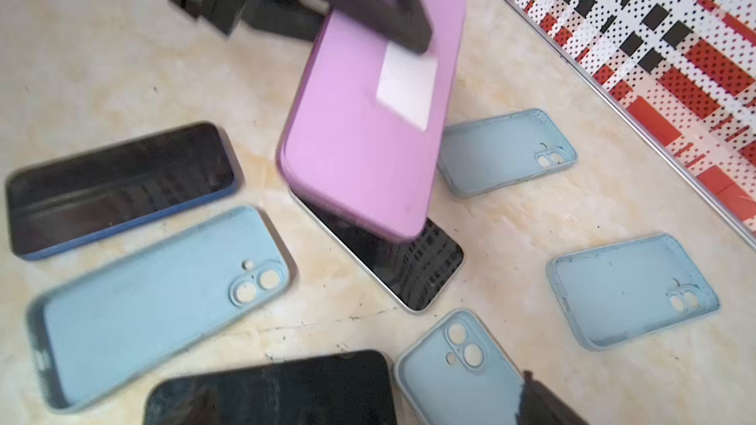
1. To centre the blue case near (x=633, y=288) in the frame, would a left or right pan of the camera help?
right
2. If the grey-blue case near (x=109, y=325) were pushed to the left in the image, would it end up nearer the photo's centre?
no
